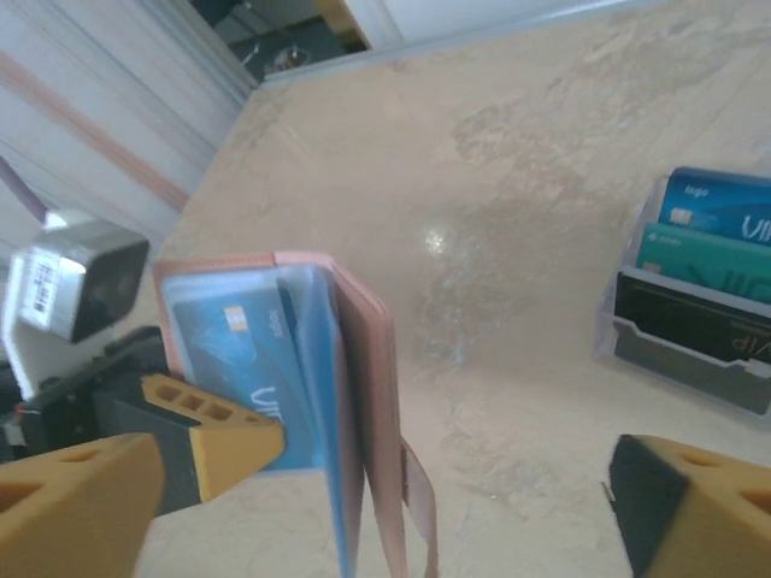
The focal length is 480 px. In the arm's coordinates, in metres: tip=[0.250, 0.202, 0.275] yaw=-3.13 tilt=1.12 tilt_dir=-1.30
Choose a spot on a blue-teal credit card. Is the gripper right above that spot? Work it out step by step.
Blue-teal credit card: at (707, 201)
Spot straight below the gripper: (596, 555)
Error right in the image ≈ 0.117 m
Error up in the image ≈ 0.181 m
Image right, in the arm's axes = (cos(yaw), sin(yaw)) = (cos(-3.13), sin(-3.13)) = (-1.000, -0.012)
Image up, in the arm's axes = (-sin(yaw), cos(yaw)) = (0.012, -1.000)
Move = error right * image right + error up * image up = 0.117 * (-1.000, -0.012) + 0.181 * (0.012, -1.000) = (-0.115, -0.182) m
New position = tip + move = (0.250, 0.202) + (-0.115, -0.182) = (0.135, 0.020) m
Length of the move = sqrt((-0.115)^2 + (-0.182)^2) = 0.215 m
Lined up (within 0.02 m)? 0.215 >= 0.02, so no
